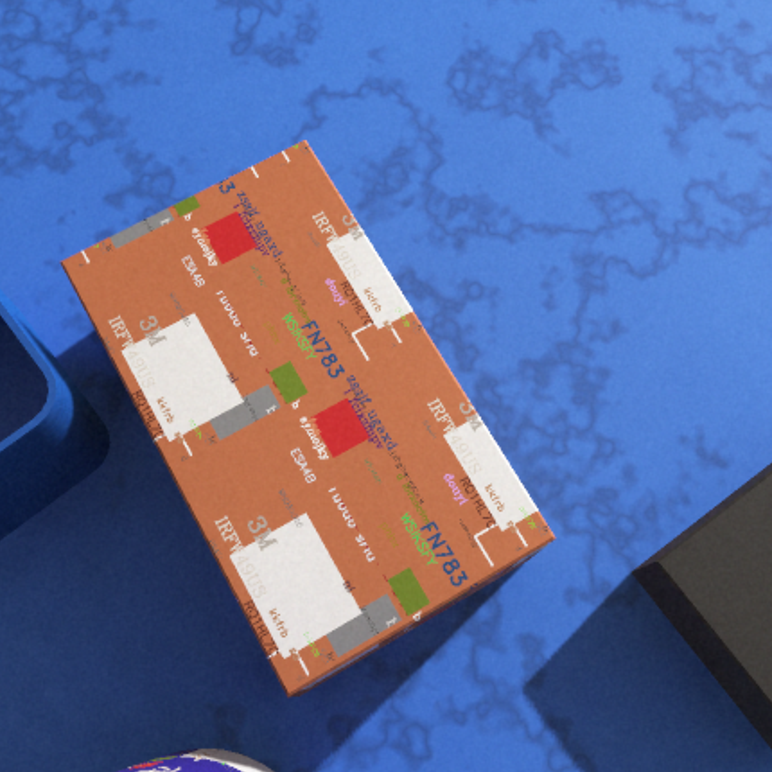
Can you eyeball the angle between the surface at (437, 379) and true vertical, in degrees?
90

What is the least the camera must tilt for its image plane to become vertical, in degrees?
73

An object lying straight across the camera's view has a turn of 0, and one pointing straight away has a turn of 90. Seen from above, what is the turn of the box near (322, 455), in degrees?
60

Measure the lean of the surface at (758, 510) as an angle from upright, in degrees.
90

